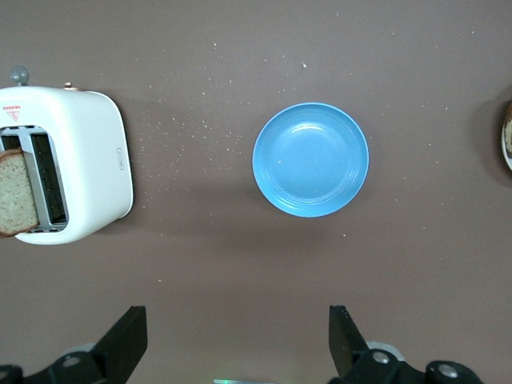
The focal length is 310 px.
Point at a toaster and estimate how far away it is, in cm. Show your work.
Position in the image: (68, 130)
Edge pixels: (54, 88), (77, 239)
Size in the image = sqrt((77 - 54)^2 + (239 - 88)^2) = 153 px
Real size: about 21.3 cm
Depth = focal length * real size / size in the image = 310 * 21.3 / 153 = 43.2 cm
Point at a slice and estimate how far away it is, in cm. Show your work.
Position in the image: (18, 214)
Edge pixels: (19, 149), (19, 233)
Size in the image = 233 - 149 = 84 px
Real size: about 11.3 cm
Depth = focal length * real size / size in the image = 310 * 11.3 / 84 = 41.7 cm
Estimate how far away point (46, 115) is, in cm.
40.1
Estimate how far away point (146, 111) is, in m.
0.552
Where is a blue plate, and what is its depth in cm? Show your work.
Position in the image: (310, 155)
Edge pixels: (253, 160), (368, 160)
Size in the image = 368 - 253 = 115 px
Real size: about 19.6 cm
Depth = focal length * real size / size in the image = 310 * 19.6 / 115 = 52.8 cm
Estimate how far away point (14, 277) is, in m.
0.652
